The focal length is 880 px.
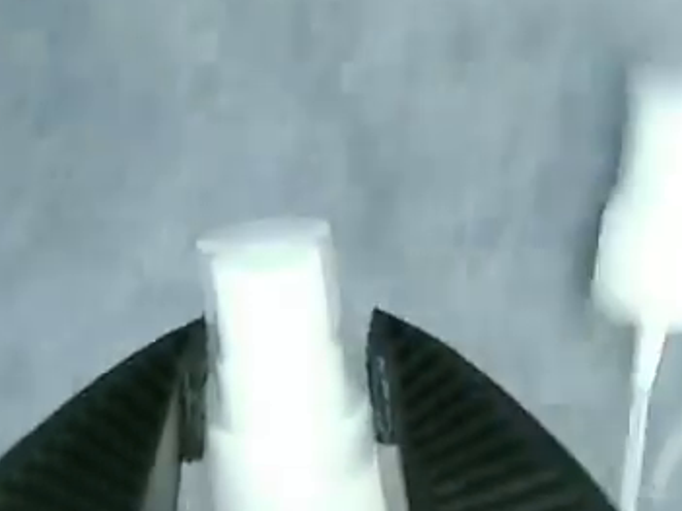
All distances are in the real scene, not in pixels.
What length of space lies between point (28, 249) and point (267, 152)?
5.0 centimetres

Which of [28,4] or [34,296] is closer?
[28,4]

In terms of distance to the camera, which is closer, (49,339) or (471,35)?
(471,35)

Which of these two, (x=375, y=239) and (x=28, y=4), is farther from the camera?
(x=375, y=239)

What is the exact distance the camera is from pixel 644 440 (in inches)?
7.26

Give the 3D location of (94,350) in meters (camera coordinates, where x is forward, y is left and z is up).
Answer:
(0.173, 0.049, -0.019)

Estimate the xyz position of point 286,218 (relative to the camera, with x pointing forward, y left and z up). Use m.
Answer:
(0.160, 0.010, 0.007)

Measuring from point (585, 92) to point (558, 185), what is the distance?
0.017 m

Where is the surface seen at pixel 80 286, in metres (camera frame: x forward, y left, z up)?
(0.166, 0.050, -0.006)

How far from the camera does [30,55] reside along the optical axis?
14.5 centimetres

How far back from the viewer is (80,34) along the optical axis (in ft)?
0.470

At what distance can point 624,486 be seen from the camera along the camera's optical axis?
189 millimetres

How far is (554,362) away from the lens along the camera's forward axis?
6.90 inches

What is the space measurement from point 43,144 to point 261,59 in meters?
0.042

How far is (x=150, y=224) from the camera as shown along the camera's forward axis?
160mm

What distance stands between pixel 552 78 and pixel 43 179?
91 mm

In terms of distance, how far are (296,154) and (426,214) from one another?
2.6 cm

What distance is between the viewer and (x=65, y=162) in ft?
0.505

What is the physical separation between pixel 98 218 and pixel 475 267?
7.0 cm

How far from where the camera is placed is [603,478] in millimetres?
188

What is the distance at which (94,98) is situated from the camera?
149 millimetres
